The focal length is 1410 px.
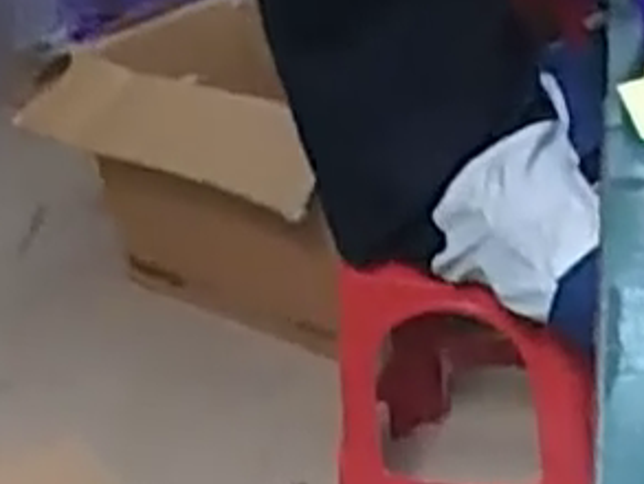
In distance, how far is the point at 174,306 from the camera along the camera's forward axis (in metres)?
2.298

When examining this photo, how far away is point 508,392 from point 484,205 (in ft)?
2.006

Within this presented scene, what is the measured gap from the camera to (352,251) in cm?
158.9

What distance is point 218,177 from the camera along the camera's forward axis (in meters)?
2.031

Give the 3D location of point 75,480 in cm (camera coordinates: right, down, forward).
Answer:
(-33.8, 33.2, 199.9)

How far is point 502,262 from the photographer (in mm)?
1440

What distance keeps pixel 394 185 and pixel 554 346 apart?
25.2 centimetres

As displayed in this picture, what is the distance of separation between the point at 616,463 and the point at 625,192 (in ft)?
1.058

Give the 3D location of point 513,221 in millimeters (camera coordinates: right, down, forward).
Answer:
(199, -22, 1448)

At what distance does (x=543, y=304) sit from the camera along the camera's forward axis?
1.401 meters

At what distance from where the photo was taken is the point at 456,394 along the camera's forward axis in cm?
204.3

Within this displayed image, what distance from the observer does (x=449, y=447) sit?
205.7cm

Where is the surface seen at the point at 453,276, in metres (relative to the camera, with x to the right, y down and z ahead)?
(0.140, 0.036, 1.482)

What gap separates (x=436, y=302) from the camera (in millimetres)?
1538

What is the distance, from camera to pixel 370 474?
172.7 centimetres

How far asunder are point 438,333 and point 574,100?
567 mm
